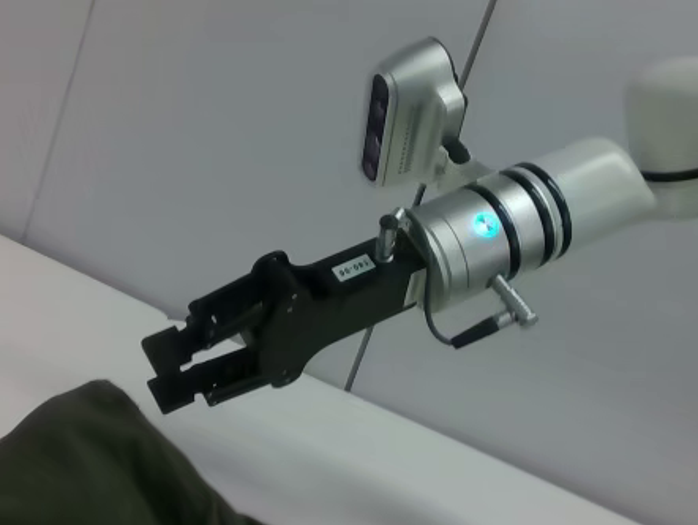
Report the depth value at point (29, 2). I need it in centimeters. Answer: 96.4 centimeters.
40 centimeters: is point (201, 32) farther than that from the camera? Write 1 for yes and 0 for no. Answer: 1
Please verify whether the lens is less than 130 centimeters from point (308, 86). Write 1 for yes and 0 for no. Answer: 1
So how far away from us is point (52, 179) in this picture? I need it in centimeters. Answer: 97.0 centimeters.
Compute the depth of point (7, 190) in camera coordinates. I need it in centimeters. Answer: 98.7 centimeters.
